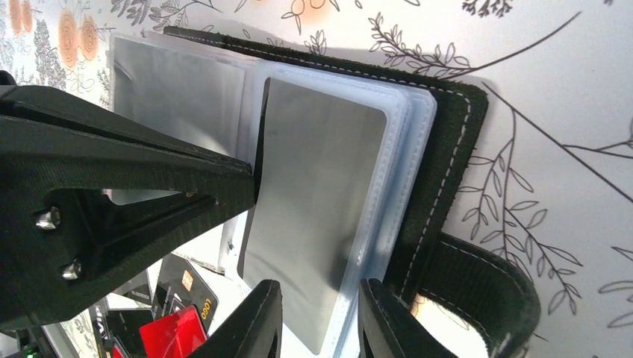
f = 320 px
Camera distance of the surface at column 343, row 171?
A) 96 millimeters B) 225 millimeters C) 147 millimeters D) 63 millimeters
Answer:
A)
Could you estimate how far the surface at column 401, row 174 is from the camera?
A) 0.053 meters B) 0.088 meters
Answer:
B)
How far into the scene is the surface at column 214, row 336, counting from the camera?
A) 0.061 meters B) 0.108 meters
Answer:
A)
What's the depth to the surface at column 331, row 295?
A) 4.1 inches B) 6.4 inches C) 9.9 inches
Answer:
A)
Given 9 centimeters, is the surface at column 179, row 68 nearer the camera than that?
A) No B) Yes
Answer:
A)
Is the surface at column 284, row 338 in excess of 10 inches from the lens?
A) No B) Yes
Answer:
A)
